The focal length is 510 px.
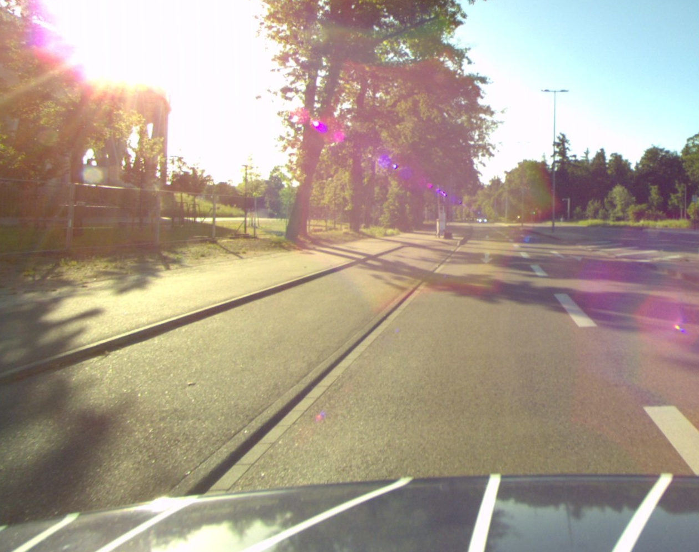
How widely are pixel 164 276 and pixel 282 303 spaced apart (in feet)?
13.9

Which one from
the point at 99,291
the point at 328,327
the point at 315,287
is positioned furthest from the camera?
the point at 315,287

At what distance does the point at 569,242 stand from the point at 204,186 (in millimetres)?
31937

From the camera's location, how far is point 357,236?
30841 mm

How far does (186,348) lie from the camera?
711 cm

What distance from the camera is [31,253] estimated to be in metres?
18.2

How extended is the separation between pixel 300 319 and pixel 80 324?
277 cm

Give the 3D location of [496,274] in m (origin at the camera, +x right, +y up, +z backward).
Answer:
(4.17, 0.00, -13.85)

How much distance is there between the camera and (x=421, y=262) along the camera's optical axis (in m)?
17.8

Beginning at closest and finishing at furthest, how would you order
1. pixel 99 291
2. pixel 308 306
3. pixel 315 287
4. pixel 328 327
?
pixel 328 327 → pixel 308 306 → pixel 99 291 → pixel 315 287

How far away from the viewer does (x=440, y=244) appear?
27.0 m

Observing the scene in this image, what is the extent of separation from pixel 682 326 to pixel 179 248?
1769cm

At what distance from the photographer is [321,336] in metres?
7.65

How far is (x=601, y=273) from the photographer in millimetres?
12568

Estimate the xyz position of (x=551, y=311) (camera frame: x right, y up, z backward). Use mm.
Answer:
(3473, -660, -8291)

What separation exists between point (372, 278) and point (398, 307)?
391 centimetres

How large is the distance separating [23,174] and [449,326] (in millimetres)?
15213

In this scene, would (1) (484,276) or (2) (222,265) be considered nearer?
(1) (484,276)

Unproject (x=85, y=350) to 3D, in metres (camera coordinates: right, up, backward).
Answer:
(-2.75, -0.78, -6.85)

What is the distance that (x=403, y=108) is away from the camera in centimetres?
3242

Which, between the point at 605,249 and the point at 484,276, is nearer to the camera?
the point at 484,276

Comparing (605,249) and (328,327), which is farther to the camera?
(605,249)

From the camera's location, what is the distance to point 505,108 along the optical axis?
44.7 meters
